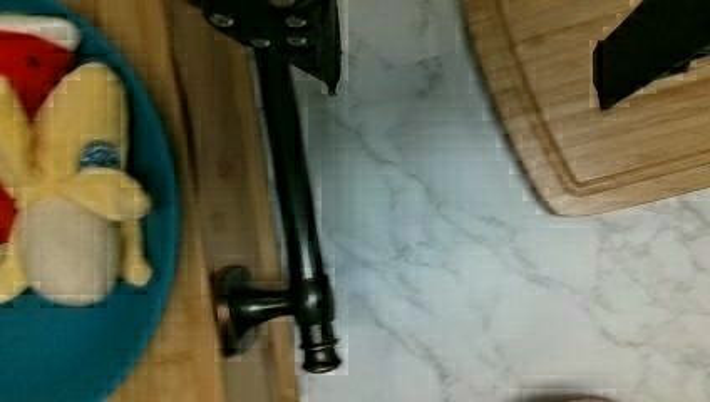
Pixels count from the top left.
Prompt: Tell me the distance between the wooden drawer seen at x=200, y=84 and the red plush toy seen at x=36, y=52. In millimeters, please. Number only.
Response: 90

